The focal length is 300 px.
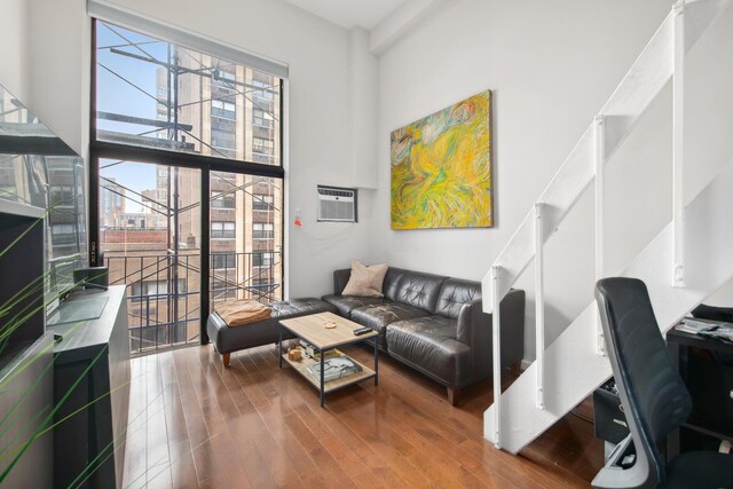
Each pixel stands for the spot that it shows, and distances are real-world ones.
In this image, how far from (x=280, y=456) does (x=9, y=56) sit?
3.12 metres

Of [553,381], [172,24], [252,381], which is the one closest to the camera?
[553,381]

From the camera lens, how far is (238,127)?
12.0ft

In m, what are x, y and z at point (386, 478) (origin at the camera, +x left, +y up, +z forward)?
(-0.10, -1.18, 1.53)

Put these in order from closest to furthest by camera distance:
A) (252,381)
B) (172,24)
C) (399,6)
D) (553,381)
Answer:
1. (553,381)
2. (252,381)
3. (172,24)
4. (399,6)

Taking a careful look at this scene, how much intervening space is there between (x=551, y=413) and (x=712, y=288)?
87cm

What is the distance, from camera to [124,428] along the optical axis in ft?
5.41

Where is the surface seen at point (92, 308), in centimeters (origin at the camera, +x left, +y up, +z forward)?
(147, -34, 162)

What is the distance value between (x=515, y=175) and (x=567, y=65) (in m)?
0.91

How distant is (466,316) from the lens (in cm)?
225

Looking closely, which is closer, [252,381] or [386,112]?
[252,381]

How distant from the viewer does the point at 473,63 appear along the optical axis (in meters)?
3.13

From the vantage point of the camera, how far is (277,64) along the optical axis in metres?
3.72

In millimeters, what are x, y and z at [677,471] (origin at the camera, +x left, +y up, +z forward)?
(-988, -721, 962)

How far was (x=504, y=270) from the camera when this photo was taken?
1.68m

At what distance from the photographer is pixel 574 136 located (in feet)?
7.89

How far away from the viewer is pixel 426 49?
367 centimetres

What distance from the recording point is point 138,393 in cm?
230

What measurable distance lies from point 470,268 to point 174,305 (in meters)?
3.21

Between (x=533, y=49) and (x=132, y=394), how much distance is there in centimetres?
431

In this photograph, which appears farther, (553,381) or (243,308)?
(243,308)

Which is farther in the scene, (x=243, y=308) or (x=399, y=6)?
(x=399, y=6)

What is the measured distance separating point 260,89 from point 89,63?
1.61 meters
